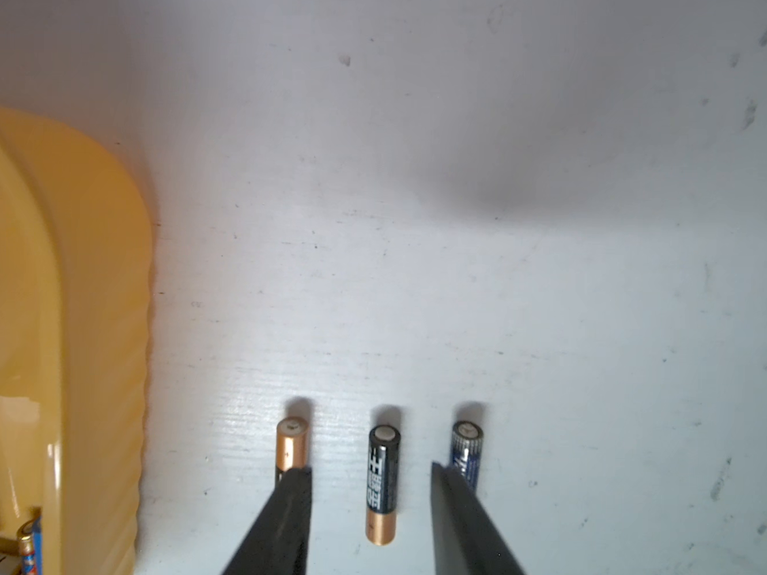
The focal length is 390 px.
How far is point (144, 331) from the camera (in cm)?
15.6
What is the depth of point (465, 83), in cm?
14.4
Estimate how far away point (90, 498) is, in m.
0.125
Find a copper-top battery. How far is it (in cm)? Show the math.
Position in the image: (383, 464)
Opposite edges: (379, 545), (385, 425)
Span in the image = √((385 - 379)² + (545 - 425)²) = 120 px
Physical span ≈ 5.1 cm
Distance from the camera = focal length × physical span / span in the image = 390 × 5.1 / 120 = 16.6 cm
